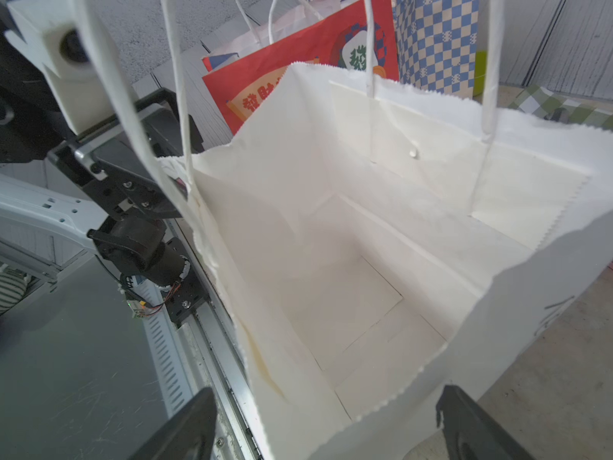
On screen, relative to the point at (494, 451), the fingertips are higher.
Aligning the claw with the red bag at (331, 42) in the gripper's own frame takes 0.2 centimetres left and 14.3 centimetres up.
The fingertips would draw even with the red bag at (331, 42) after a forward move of 25.8 centimetres.
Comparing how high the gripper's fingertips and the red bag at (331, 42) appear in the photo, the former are lower.
